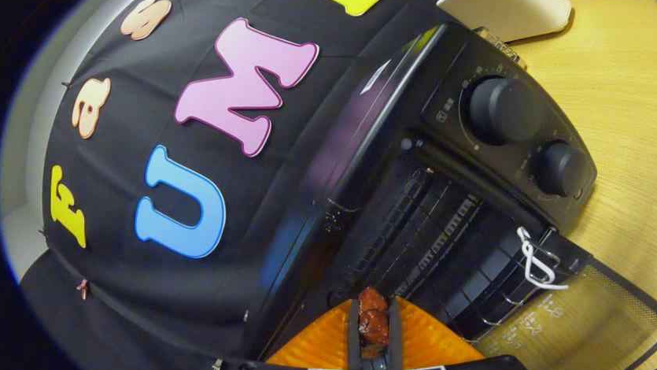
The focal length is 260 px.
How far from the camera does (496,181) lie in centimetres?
12.0

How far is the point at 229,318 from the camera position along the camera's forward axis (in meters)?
0.73

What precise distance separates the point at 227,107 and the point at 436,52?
0.65 meters

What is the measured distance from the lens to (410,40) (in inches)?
23.58

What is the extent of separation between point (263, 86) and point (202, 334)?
956mm

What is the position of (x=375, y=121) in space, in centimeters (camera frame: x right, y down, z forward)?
(2.0, -3.3, 11.1)

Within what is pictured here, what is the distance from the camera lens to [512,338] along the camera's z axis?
0.14 meters

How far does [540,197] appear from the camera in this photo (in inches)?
4.90

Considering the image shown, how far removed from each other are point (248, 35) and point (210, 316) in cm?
102.1

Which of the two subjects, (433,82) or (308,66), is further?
(308,66)

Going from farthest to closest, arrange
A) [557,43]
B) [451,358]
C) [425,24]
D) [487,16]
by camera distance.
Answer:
[425,24] → [487,16] → [557,43] → [451,358]

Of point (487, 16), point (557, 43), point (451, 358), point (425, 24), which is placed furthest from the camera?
point (425, 24)

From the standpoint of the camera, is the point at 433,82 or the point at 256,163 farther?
the point at 256,163

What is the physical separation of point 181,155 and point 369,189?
70.8 cm

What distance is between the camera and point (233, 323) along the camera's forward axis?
0.73 meters

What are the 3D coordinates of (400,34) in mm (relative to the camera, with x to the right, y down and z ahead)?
(180, -498, 596)

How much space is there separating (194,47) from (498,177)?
0.84m

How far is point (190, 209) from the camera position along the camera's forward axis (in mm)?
684

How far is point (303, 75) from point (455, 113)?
60.4 centimetres

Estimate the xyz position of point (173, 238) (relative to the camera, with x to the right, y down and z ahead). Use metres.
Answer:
(-0.499, 0.180, 0.695)

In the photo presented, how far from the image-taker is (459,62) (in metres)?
0.10

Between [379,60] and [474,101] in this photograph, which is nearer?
[474,101]

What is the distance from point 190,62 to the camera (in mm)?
600
